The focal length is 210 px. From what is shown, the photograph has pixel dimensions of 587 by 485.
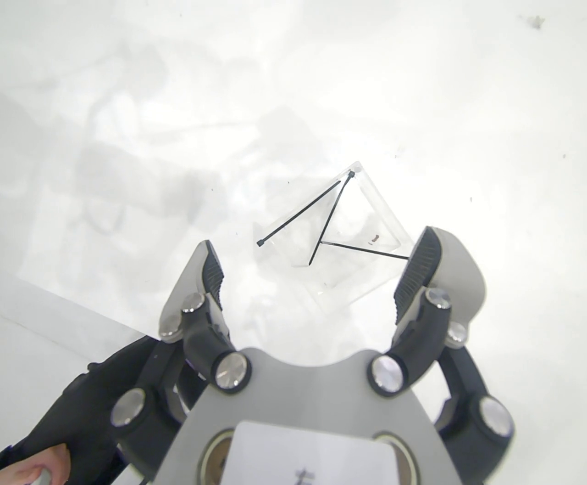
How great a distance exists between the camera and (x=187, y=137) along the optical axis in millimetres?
205

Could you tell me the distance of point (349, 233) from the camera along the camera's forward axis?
203 mm

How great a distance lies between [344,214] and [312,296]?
9.2 centimetres

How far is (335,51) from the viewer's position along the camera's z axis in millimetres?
179

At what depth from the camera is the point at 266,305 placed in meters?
0.225

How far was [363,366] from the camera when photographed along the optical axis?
2.39 inches

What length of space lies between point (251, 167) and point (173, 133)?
8.8cm

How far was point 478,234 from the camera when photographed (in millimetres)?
190

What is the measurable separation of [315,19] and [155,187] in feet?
0.728

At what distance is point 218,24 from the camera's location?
18.6cm

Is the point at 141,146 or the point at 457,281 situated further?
the point at 141,146

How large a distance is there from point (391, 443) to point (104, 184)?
0.316 m

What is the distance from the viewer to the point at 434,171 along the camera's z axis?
0.610 feet

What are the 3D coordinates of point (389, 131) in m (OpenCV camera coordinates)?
(0.071, -0.086, 0.184)

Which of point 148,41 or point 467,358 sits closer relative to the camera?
point 467,358

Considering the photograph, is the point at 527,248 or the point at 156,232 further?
the point at 156,232

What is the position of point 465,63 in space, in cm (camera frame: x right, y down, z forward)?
(12.8, -13.6, 17.0)
